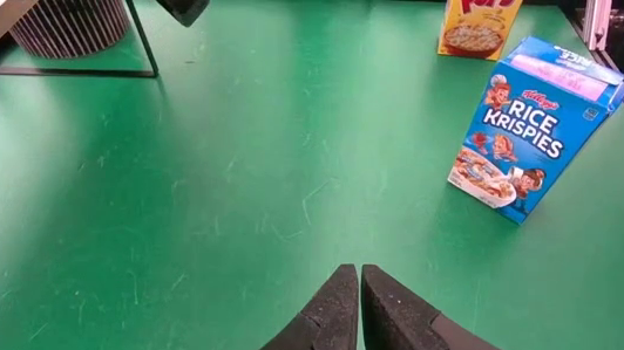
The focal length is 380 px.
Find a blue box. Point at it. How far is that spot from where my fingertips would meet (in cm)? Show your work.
Where the fingertips would meet: pixel (360, 280), depth ≈ 11.0 cm
Blue box: pixel (538, 130), depth ≈ 25.3 cm
Ahead = object depth − fingertip depth = 25.3 − 11.0 = 14.3 cm
Right of the fingertips ≈ 13.3 cm
Down from the fingertips ≈ -7.5 cm
Total distance = √(ahead² + right² + down²) = √(14.3² + 13.3² + (-7.5)²) = 20.9 cm
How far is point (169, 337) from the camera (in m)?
0.254
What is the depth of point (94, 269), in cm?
28.3
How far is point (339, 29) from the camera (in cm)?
48.6
